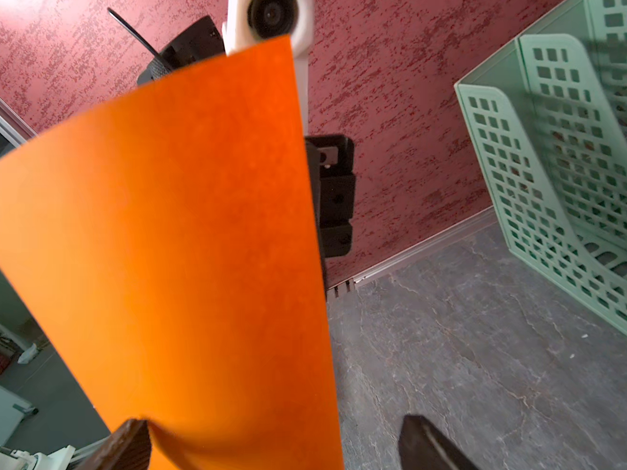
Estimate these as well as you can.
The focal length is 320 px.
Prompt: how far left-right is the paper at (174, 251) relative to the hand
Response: Left by 2.2cm

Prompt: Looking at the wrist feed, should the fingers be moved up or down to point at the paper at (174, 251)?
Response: Up

